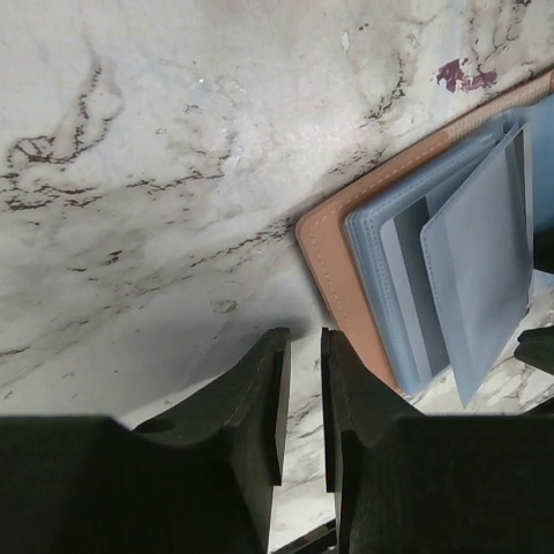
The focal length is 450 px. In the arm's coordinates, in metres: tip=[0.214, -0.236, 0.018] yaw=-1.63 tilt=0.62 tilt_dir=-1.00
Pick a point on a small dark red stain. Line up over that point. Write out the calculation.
Small dark red stain: at (451, 74)
Spot straight below the gripper: (295, 328)
Offset right in the image ~ 0.054 m
Offset up in the image ~ 0.077 m
Image right, in the arm's axes = (cos(yaw), sin(yaw)) = (cos(-1.63), sin(-1.63)) = (-0.059, -0.998)
Image up, in the arm's axes = (-sin(yaw), cos(yaw)) = (0.998, -0.059)
Move = offset right * image right + offset up * image up = 0.054 * (-0.059, -0.998) + 0.077 * (0.998, -0.059) = (0.074, -0.058) m
Target = tip + move = (0.214, -0.236) + (0.074, -0.058) = (0.288, -0.294) m
Length of the move = sqrt(0.074**2 + (-0.058)**2) = 0.094 m
Lined up before the move (within 0.02 m)? 0.094 >= 0.02, so no
